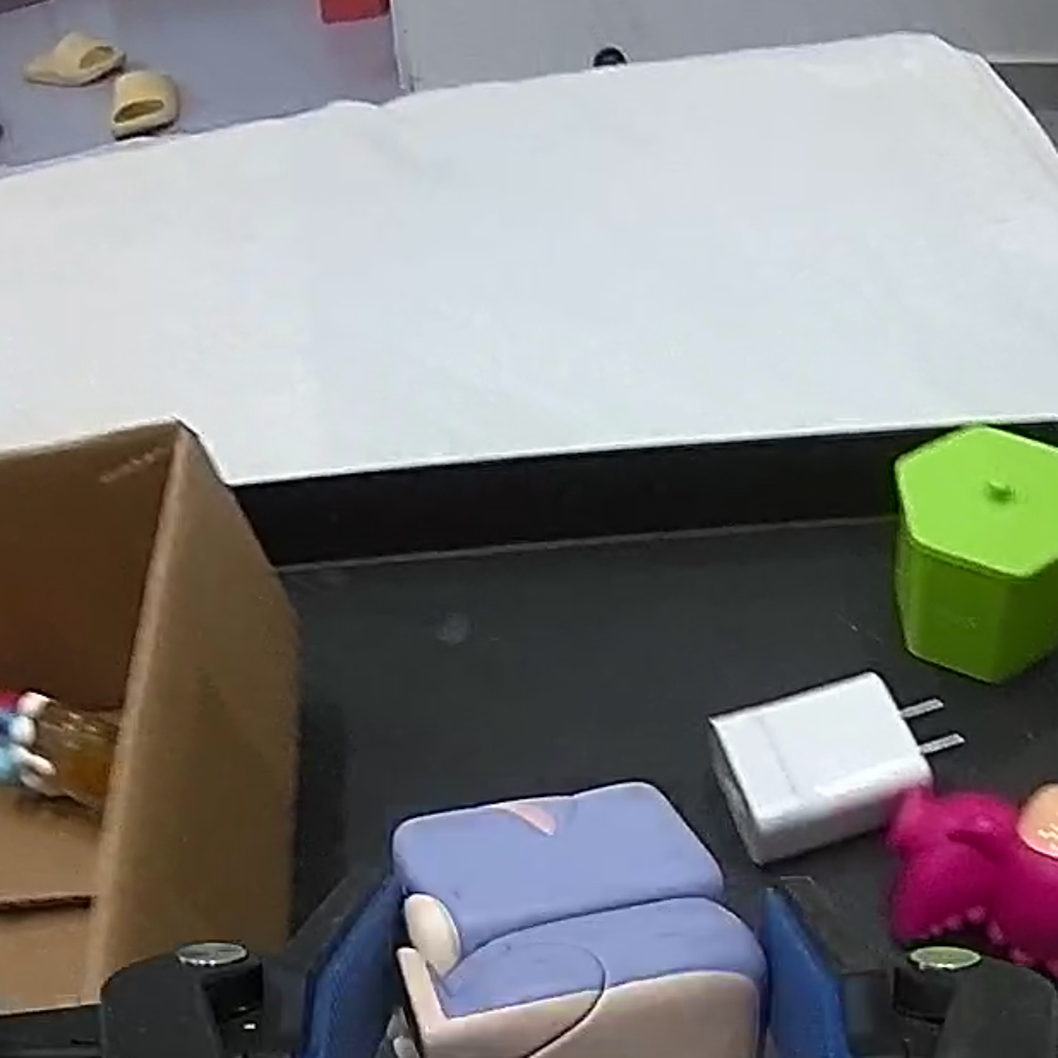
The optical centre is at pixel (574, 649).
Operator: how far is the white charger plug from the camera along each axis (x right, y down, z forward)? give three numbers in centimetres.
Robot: (5.7, 4.1, 29.7)
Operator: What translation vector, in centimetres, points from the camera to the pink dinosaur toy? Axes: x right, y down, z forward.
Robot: (9.5, 6.2, 26.3)
